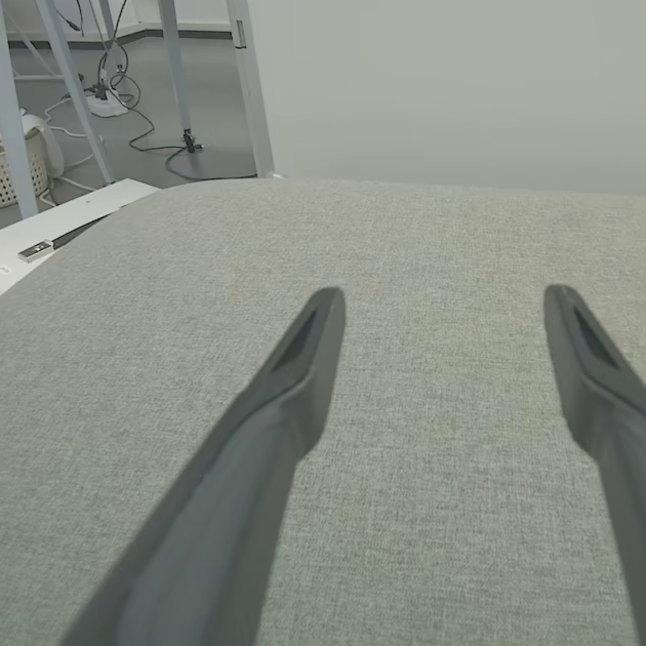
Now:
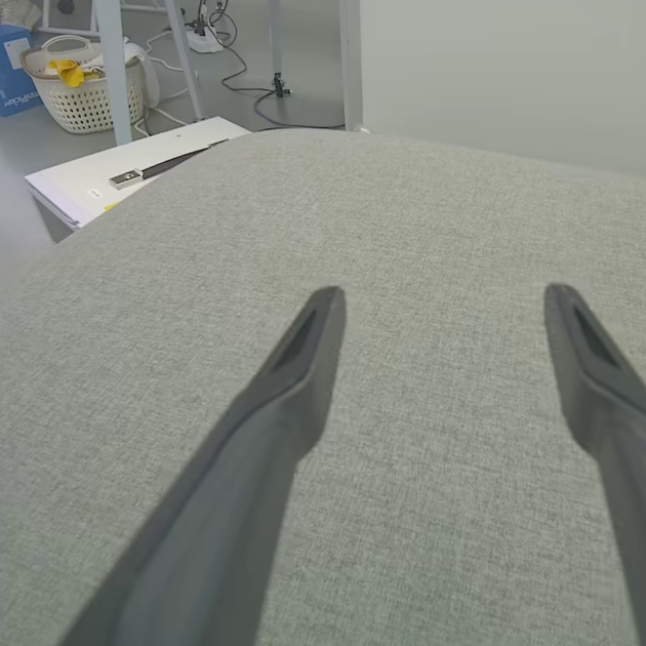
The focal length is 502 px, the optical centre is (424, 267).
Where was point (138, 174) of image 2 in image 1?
[48, 245]
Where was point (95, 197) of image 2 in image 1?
[5, 273]
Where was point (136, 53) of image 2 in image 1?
[35, 124]
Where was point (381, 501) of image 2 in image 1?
[301, 489]
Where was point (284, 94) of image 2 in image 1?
[196, 150]
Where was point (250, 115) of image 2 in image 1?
[162, 173]
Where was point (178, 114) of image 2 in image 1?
[86, 180]
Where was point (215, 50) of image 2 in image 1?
[119, 113]
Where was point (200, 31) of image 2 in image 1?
[101, 95]
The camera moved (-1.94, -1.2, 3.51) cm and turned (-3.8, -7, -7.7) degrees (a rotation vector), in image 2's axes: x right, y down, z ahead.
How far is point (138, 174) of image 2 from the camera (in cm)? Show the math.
Match in image 1: (48, 245)
Lens distortion: too large to triangulate
Depth by eye ≈ 67.9 cm
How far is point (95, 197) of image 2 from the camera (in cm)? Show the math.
Match in image 1: (5, 273)
Lens distortion: too large to triangulate
Depth by eye ≈ 63.4 cm
